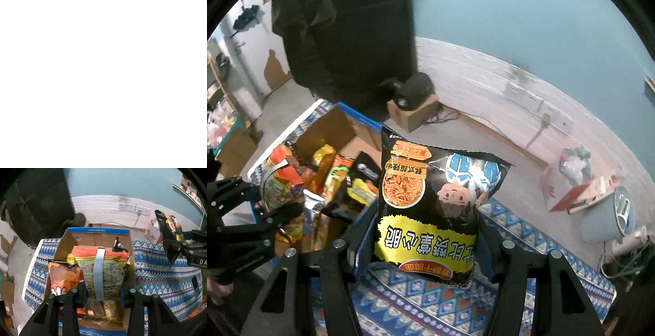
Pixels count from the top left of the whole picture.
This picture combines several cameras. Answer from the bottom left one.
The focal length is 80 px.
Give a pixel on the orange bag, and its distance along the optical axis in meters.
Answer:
[62,275], 0.163 meters

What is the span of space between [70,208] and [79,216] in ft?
0.44

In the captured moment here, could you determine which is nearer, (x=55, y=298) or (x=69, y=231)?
(x=55, y=298)

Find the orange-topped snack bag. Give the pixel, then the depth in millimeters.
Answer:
[103, 271], 85 millimeters

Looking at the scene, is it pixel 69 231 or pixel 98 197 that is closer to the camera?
pixel 69 231

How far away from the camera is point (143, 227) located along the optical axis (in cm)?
84.4

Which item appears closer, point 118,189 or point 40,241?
point 40,241

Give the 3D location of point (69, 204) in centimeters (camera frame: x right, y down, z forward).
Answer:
(-34.4, -52.8, 64.8)

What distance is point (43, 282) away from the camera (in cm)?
28.1

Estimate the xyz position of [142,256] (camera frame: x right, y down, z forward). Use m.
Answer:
(0.164, 0.004, 0.302)

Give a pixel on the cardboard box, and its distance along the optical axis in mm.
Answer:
[67,245], 275 mm

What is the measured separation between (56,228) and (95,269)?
684 millimetres

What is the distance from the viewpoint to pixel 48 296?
59mm

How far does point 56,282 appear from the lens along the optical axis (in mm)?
149

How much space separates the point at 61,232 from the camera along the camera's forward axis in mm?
663

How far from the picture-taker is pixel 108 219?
85.7 centimetres

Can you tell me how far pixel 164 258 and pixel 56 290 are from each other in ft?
1.46

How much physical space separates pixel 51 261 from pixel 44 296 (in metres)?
0.10

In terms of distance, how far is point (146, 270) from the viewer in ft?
0.90

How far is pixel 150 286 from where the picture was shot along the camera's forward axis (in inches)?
9.73
